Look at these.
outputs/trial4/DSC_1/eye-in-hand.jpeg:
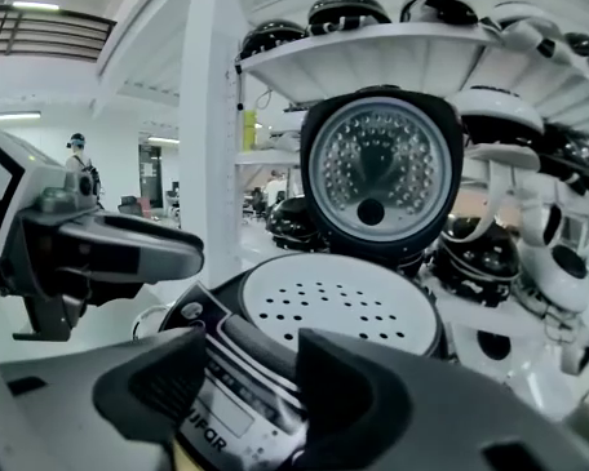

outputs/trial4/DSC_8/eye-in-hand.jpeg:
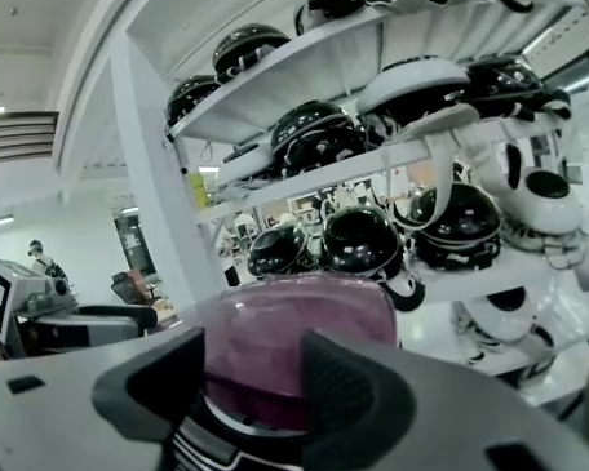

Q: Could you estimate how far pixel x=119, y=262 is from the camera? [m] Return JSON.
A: {"result_m": 2.956}
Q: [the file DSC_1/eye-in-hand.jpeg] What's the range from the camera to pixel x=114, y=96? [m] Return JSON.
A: {"result_m": 1.644}
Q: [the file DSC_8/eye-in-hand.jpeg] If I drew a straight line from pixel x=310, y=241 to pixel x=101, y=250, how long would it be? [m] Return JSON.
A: {"result_m": 4.117}
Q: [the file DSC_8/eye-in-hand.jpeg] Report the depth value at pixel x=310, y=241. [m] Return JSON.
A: {"result_m": 1.046}
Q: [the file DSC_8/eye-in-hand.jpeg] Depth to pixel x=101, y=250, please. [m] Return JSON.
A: {"result_m": 2.653}
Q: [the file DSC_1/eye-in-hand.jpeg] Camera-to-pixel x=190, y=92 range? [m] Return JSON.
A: {"result_m": 0.660}
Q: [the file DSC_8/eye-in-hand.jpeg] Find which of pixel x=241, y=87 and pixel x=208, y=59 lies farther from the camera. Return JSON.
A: {"result": "pixel x=208, y=59"}
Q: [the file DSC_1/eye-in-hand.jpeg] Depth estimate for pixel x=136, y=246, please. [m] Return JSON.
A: {"result_m": 0.093}
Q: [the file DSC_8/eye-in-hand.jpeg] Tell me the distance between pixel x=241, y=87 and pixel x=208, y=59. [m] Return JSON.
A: {"result_m": 1.416}
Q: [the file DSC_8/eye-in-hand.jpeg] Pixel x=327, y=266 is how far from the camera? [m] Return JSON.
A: {"result_m": 0.780}
